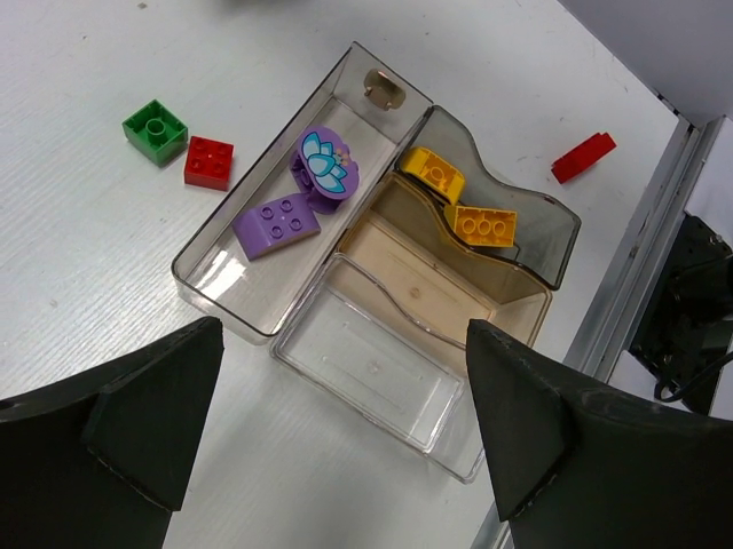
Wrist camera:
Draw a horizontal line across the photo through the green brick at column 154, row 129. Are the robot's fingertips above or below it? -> below
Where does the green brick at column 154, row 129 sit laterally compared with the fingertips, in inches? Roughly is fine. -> 6 in to the left
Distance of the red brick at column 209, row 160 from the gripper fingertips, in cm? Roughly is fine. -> 24 cm
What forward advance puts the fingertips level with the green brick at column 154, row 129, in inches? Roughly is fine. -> 8 in
